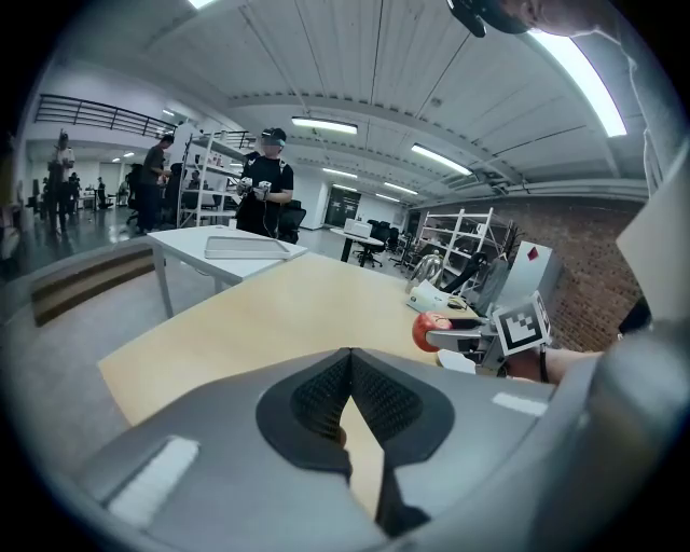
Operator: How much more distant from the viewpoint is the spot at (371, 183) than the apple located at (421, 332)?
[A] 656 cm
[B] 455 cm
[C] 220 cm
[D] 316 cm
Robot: [B] 455 cm
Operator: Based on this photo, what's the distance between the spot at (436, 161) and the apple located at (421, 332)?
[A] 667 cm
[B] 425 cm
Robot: [B] 425 cm
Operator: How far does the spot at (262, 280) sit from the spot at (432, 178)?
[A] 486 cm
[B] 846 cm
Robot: [A] 486 cm
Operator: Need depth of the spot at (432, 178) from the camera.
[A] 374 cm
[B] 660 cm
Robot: [A] 374 cm
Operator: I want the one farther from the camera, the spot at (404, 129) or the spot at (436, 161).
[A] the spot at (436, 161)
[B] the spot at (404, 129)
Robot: [A] the spot at (436, 161)
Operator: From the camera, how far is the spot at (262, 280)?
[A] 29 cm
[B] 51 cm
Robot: [B] 51 cm
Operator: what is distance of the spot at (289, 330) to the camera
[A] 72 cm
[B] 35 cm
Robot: [B] 35 cm
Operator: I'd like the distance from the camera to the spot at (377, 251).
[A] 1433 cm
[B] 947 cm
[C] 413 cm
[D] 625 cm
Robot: [C] 413 cm
